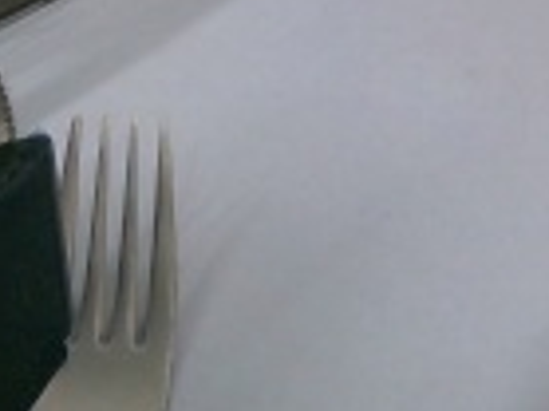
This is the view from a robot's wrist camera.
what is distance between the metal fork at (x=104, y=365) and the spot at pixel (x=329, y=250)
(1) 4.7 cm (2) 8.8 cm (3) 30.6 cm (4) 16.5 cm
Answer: 1
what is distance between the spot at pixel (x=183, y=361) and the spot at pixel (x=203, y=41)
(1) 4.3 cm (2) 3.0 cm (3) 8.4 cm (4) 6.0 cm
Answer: 3
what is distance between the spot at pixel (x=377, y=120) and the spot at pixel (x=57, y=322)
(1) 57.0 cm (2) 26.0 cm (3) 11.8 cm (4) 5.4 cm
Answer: 3
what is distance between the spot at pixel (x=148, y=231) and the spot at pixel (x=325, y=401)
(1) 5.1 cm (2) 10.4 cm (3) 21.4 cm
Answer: 1
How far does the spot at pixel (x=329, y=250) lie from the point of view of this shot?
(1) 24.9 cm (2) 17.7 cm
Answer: 2
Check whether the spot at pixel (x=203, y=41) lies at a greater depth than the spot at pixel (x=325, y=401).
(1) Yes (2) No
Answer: 1
